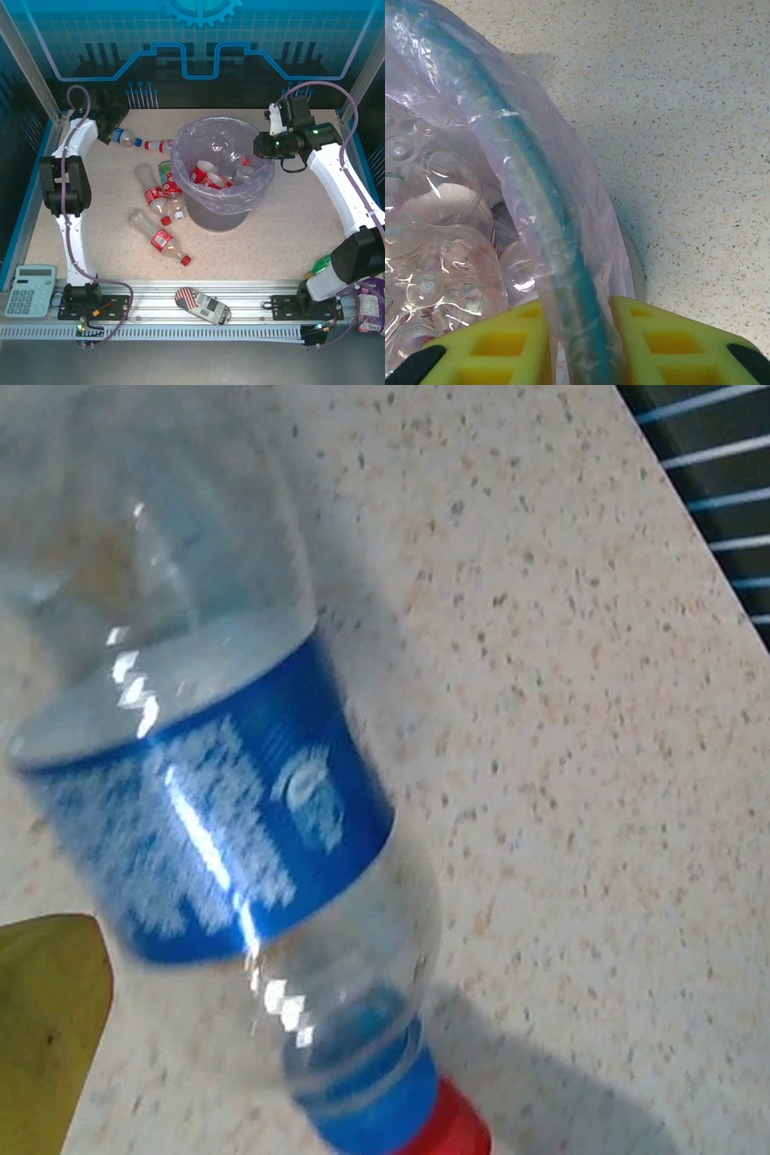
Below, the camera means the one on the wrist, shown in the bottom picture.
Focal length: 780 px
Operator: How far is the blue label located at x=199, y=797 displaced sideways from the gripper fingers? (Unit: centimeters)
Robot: left by 4.1 cm
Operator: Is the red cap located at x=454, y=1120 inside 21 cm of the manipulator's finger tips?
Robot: yes
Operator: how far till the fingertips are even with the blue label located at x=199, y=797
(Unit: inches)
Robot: ~1.1 in
